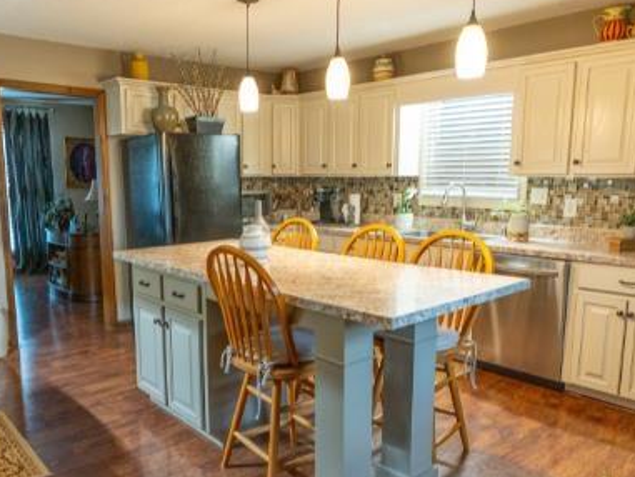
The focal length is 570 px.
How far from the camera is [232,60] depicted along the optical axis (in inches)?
205

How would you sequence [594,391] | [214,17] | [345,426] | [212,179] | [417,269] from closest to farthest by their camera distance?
1. [345,426]
2. [417,269]
3. [594,391]
4. [214,17]
5. [212,179]

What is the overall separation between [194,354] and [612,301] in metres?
2.25

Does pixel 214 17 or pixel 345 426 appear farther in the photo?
pixel 214 17

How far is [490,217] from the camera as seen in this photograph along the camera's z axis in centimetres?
427

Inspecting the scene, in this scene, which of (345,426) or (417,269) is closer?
(345,426)

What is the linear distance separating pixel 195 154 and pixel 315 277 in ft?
8.06

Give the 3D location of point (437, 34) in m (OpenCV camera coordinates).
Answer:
(0.89, -1.51, 4.31)

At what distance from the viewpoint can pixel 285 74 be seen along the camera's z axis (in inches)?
218

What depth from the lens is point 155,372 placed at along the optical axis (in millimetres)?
3024

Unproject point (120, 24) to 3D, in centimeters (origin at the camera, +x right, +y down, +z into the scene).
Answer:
(-133, -144, 396)

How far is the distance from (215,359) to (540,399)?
1.93 meters

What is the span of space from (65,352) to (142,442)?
1.77 meters

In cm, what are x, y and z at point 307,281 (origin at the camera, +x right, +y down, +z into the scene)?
(-4, 17, 223)

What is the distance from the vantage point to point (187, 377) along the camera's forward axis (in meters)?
2.76

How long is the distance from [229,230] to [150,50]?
5.28 ft

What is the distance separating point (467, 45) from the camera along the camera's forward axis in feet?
7.16

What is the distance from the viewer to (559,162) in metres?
3.58

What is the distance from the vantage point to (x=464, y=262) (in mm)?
2738

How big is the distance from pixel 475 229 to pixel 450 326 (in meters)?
1.94

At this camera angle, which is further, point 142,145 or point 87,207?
point 87,207

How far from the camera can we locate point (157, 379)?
3016 millimetres

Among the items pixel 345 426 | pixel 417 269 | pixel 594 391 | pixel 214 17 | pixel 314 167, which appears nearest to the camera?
pixel 345 426
